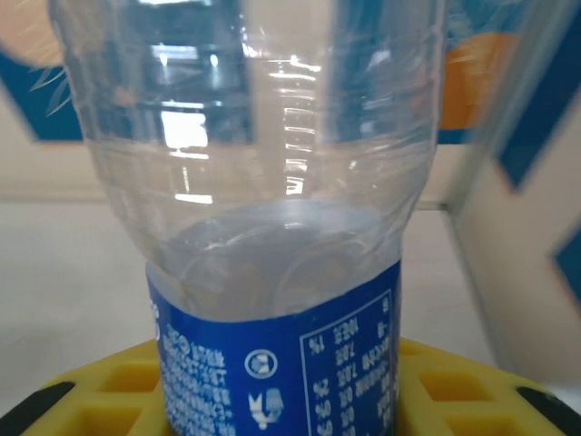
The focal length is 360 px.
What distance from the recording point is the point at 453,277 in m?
0.59

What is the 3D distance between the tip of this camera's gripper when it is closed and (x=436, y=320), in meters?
0.52

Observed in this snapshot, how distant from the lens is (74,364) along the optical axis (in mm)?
505

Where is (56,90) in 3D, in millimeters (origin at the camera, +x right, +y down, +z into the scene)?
(-383, -211, 584)

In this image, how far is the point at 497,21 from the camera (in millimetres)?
485

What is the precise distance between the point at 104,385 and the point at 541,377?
1.890ft

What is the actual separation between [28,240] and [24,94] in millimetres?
264

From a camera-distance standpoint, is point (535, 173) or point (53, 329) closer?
point (535, 173)

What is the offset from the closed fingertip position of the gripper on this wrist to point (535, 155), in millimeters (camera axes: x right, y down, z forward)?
(344, -121, 401)

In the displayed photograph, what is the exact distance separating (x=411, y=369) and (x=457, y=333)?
1.736 ft

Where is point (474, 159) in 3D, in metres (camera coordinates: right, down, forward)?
(0.332, -0.105, 0.634)

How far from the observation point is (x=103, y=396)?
60 millimetres

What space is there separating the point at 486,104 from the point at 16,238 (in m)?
0.87

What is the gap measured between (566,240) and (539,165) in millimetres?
112

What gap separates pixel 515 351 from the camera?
51.9 cm

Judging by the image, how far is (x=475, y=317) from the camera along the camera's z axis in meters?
0.54

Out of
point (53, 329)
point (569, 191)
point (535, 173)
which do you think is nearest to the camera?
point (569, 191)

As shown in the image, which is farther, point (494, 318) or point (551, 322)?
point (494, 318)

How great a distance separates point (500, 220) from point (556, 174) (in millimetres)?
138

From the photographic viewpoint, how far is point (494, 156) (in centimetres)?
60.0

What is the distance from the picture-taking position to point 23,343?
527 millimetres

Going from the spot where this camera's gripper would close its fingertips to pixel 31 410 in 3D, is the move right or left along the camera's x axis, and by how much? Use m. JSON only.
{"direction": "left", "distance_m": 0.042}

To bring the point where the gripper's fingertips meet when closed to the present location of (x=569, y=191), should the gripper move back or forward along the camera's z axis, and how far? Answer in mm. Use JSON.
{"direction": "forward", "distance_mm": 336}

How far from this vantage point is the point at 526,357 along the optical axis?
19.65 inches

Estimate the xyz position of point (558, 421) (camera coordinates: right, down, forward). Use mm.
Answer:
(41, 31, 54)

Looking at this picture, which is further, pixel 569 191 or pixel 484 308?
pixel 484 308

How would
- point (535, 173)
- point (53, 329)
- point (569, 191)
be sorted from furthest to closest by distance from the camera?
1. point (53, 329)
2. point (535, 173)
3. point (569, 191)
